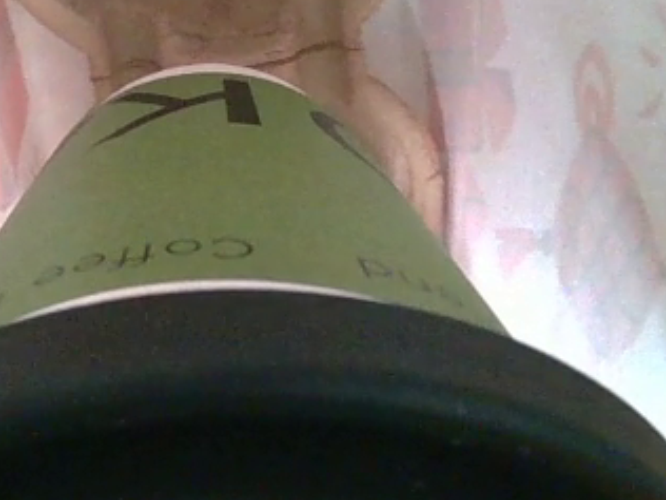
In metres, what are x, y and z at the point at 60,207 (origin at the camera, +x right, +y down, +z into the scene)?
(-0.029, -0.005, 0.086)

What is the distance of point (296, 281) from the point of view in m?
0.063

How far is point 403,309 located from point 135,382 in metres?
0.020

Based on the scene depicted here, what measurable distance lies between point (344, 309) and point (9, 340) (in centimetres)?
2.3

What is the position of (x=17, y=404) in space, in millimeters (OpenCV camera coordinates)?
(-19, 10, 49)

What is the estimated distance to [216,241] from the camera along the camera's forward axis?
6.9 centimetres

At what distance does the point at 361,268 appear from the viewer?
70 mm

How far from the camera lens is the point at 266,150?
0.095 m

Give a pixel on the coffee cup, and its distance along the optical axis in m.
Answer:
(226,203), 0.078 m

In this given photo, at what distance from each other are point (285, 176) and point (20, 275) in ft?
0.098

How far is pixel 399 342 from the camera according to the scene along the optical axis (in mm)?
56

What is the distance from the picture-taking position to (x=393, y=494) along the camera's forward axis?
0.054 metres

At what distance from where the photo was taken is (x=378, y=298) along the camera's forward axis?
0.213 ft

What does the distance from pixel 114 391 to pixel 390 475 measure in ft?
0.063

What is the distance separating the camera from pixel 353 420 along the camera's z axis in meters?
0.052
